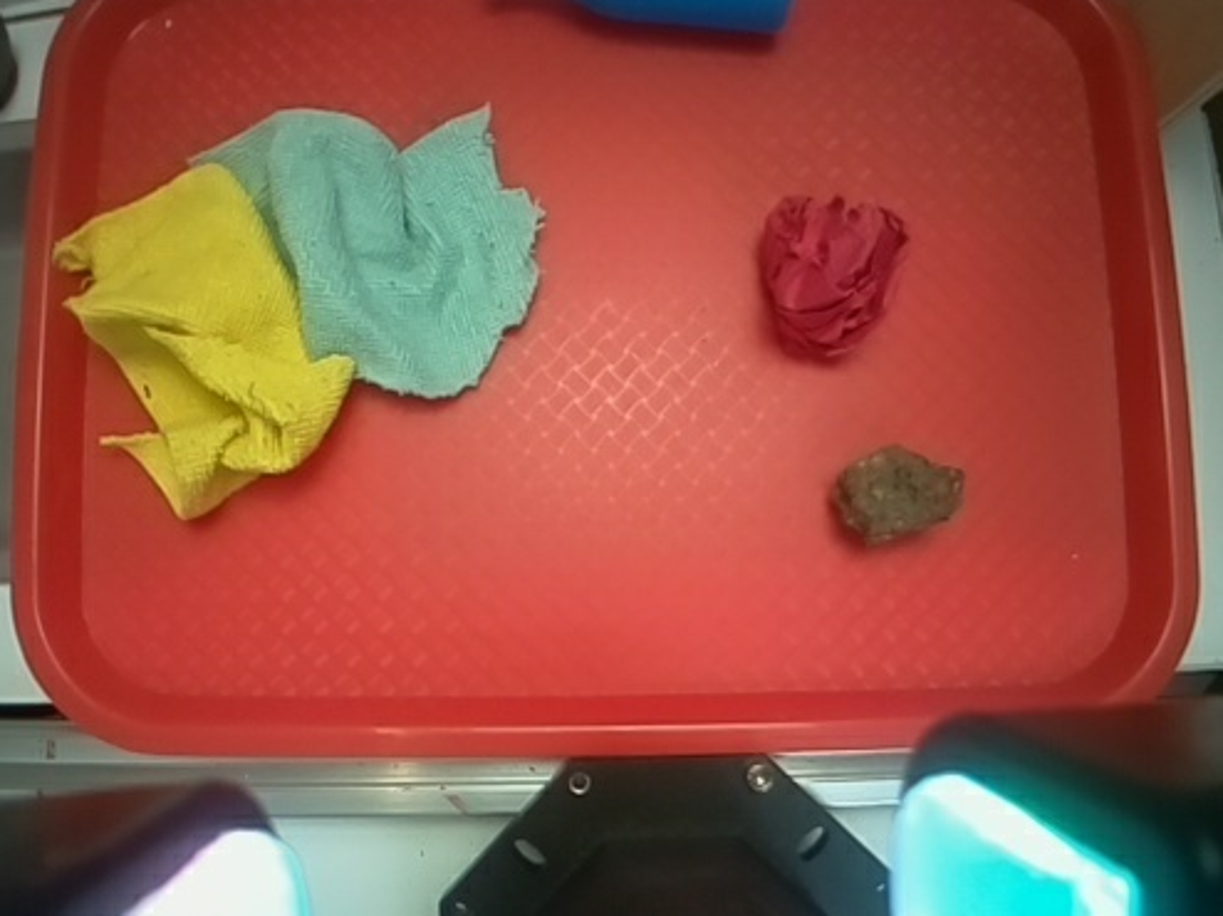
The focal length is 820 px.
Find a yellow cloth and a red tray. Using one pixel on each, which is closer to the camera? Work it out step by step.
Yellow cloth: pixel (206, 332), depth ≈ 25.3 cm
Red tray: pixel (597, 612), depth ≈ 28.4 cm
Compare the depths: 25.3 < 28.4
Closer: yellow cloth
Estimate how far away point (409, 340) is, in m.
0.271
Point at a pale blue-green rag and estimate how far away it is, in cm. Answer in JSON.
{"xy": [394, 238], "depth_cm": 27.0}
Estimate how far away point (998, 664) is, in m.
0.288
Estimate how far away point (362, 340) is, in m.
0.265
